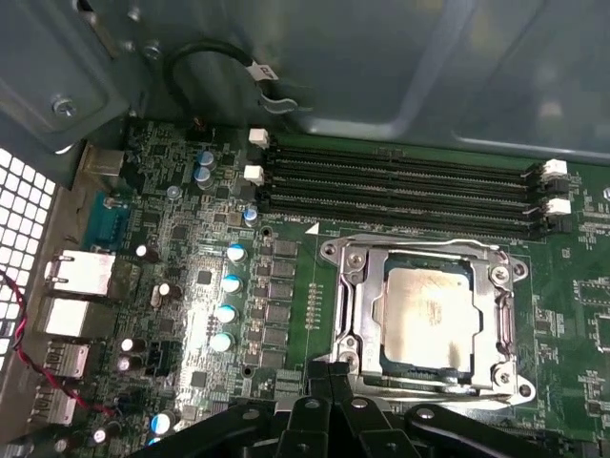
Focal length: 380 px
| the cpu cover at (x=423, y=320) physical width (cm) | 4.6 |
